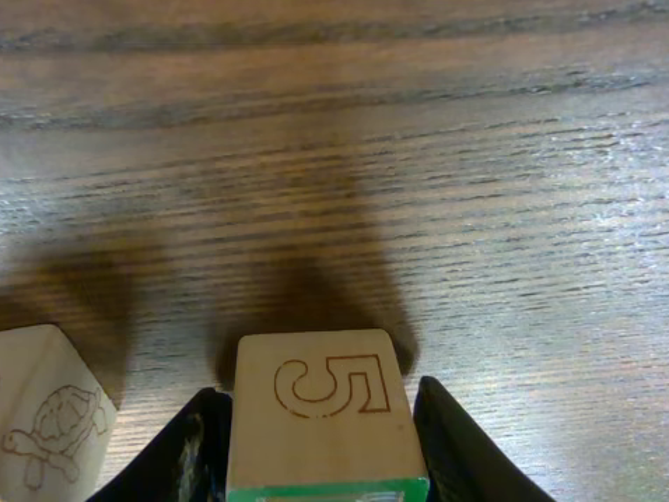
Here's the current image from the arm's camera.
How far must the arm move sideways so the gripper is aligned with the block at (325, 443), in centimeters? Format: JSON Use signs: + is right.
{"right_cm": 0.4}
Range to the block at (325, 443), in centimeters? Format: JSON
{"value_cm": 7.2}
